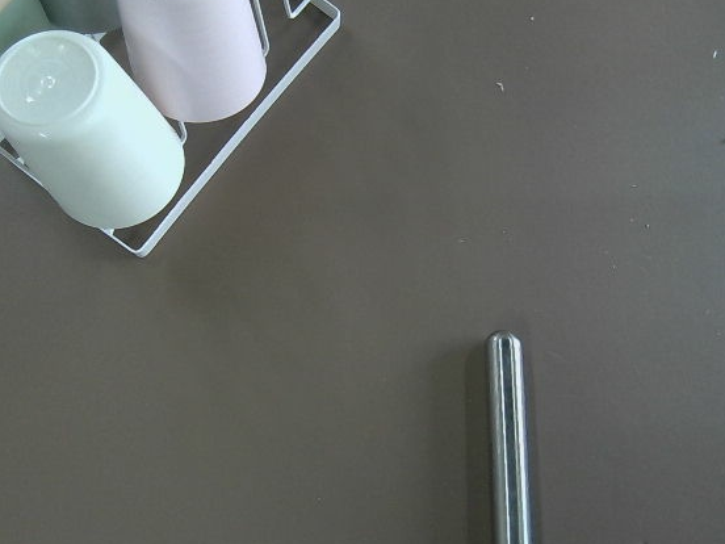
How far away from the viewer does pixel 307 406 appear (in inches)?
15.99

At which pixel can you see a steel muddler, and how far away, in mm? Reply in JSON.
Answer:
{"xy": [510, 461], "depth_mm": 390}

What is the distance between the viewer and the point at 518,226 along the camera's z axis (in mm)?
441

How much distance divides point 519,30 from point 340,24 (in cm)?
13.7

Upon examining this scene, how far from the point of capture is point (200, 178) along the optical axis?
42.2 centimetres

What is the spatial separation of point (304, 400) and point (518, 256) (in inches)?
7.12

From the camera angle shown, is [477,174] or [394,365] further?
[477,174]

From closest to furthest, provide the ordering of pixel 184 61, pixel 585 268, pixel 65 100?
pixel 65 100 → pixel 184 61 → pixel 585 268

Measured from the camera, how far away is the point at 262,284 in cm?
41.9

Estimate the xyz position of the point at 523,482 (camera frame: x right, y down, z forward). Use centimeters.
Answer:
(10.2, 13.4, 38.8)

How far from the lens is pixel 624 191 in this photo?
453mm

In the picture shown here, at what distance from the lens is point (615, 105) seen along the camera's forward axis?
0.465 meters

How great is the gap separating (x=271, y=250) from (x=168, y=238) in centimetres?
7.1

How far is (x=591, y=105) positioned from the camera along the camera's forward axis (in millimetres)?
464

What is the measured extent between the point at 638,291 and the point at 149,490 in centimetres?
36.1

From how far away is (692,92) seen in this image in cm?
47.2

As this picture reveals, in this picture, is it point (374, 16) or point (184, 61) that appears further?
point (374, 16)

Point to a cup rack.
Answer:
(181,132)

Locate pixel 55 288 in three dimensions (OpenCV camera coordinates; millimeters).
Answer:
(-206, 11, 408)
